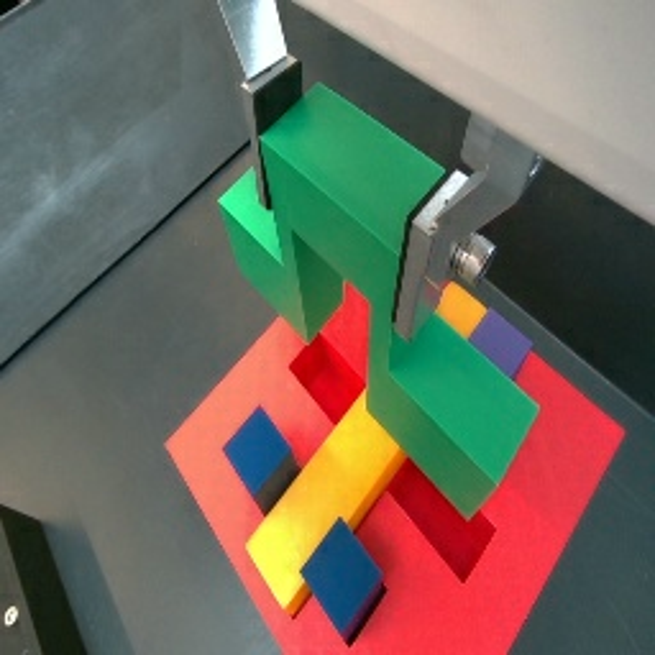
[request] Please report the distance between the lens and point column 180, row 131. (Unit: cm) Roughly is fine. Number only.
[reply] 47
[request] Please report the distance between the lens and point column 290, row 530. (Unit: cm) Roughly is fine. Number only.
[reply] 24
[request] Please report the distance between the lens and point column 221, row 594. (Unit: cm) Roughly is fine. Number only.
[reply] 30
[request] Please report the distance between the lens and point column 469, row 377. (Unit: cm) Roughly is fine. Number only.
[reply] 16
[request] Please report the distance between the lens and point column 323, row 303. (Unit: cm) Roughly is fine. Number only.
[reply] 21
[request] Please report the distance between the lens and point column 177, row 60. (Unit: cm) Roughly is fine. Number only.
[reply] 47
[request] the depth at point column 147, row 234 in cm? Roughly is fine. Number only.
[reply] 47
